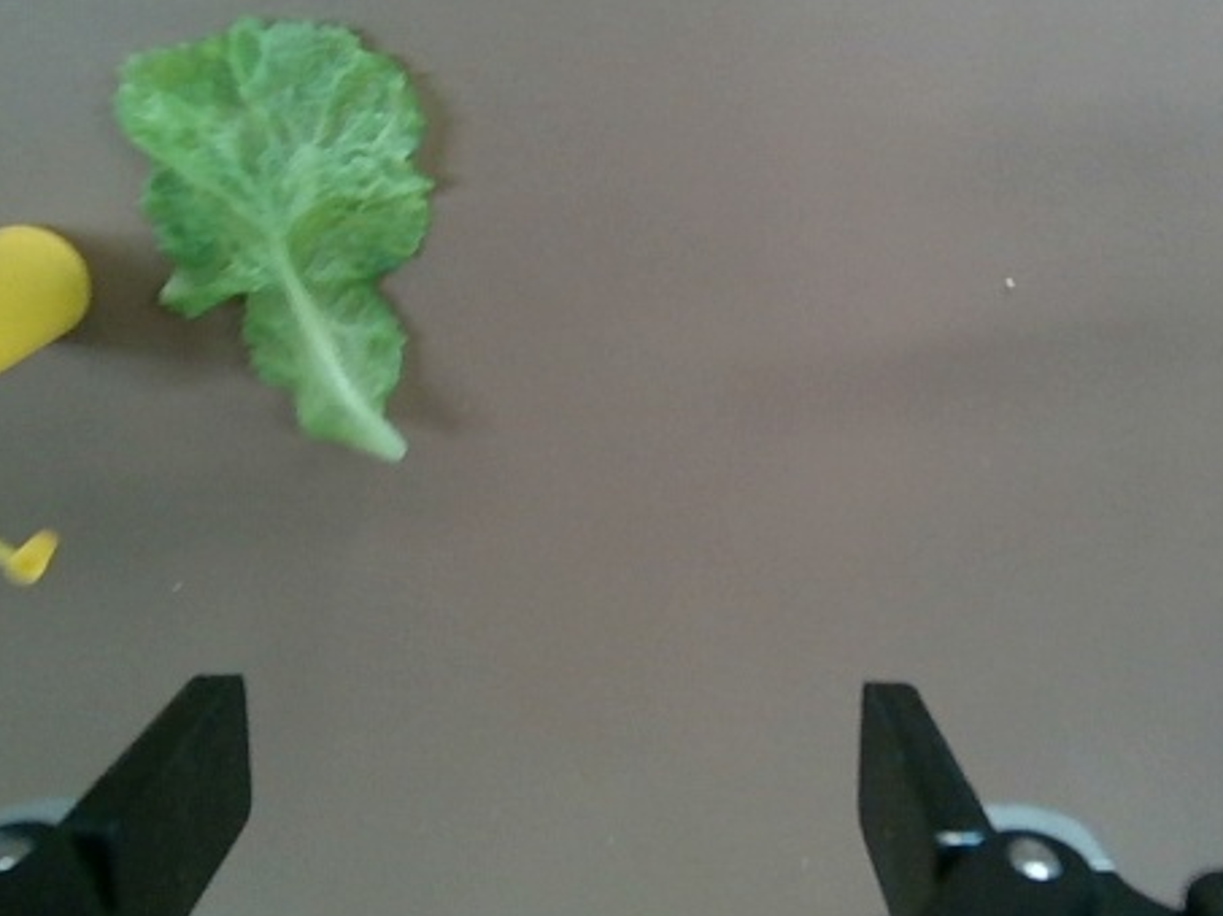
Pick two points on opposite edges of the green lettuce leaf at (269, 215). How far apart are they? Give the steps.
True span ≈ 13.3 cm
Endpoints: (261, 373), (280, 22)
Span in pixels = sqrt((280 - 261)^2 + (373 - 22)^2) = 352 px
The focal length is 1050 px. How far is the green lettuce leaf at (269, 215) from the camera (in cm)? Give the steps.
Distance from the camera = focal length * true span / span in pixels = 1050 * 13.3 / 352 = 39.7 cm
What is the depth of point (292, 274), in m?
0.393
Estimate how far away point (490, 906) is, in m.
0.515
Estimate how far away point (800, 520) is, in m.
0.453
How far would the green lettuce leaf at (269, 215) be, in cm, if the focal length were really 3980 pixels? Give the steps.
Distance from the camera = focal length * true span / span in pixels = 3980 * 13.3 / 352 = 150.4 cm
